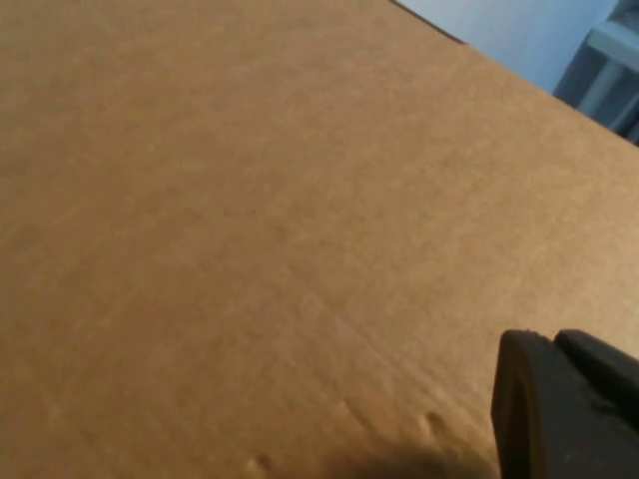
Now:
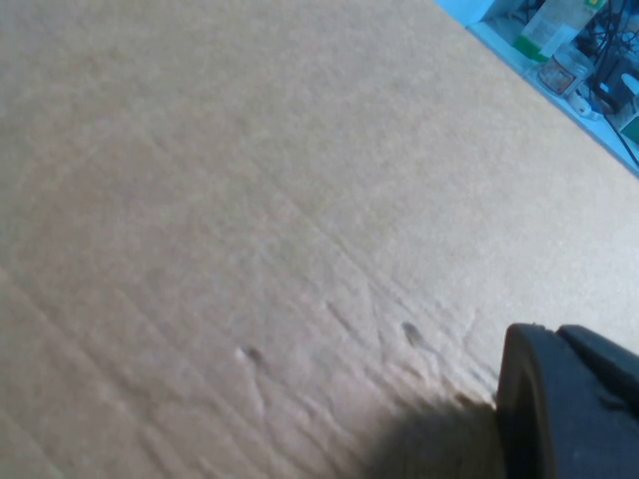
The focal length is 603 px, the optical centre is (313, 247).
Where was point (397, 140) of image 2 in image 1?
[441, 219]
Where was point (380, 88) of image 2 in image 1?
[427, 168]
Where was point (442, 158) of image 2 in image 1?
[491, 230]
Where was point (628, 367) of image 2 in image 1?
on the gripper
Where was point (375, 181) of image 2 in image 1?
[412, 266]
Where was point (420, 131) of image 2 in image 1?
[468, 205]
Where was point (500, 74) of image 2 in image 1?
[574, 124]
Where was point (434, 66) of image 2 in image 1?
[492, 132]
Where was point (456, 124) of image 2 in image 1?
[512, 190]
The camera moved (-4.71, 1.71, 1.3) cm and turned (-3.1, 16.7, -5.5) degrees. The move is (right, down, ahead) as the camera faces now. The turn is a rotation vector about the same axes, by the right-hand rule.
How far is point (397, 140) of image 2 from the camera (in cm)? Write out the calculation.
In image 1: (441, 219)
Lens distortion: small
Corrected for the turn = (441, 219) rotated by (3.1, -16.7, 5.5) degrees = (267, 191)
Parallax in x = 267 - 397 = -130 px
Pixels from centre = 267 - 313 = -46 px
Depth = (focal length * move right - pixels from centre * move ahead) / parallax = (603 * (-4.71) - (-46) * 1.3) / (-130) = (-2840.13 - (-59.8)) / (-130) = -2780.33 / (-130) = 21.4 cm
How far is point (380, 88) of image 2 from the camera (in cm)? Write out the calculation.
In image 1: (427, 168)
Lens distortion: small
Corrected for the turn = (427, 168) rotated by (3.1, -16.7, 5.5) degrees = (259, 139)
Parallax in x = 259 - 380 = -121 px
Pixels from centre = 259 - 313 = -54 px
Depth = (focal length * move right - pixels from centre * move ahead) / parallax = (603 * (-4.71) - (-54) * 1.3) / (-121) = (-2840.13 - (-70.2)) / (-121) = -2769.93 / (-121) = 22.9 cm
